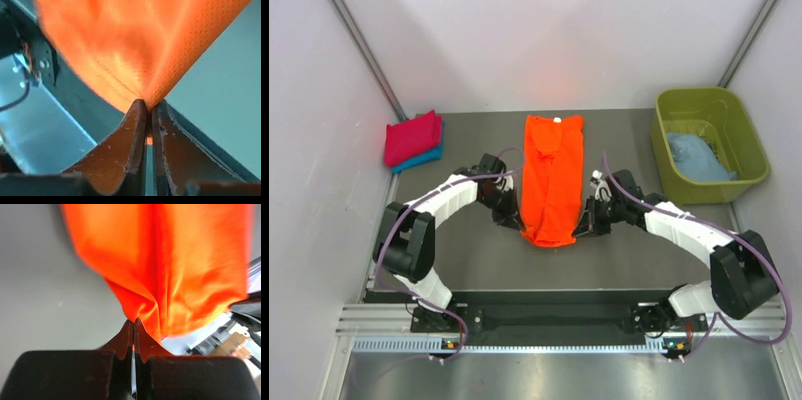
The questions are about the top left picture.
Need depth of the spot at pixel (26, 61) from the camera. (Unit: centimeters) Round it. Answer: 54
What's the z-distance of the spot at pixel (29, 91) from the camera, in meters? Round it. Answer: 0.58
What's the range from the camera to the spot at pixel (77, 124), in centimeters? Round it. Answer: 51
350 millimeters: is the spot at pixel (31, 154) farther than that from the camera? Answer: yes
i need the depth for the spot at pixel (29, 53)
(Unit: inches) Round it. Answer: 20
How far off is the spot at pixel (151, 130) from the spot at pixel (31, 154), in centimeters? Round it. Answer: 76
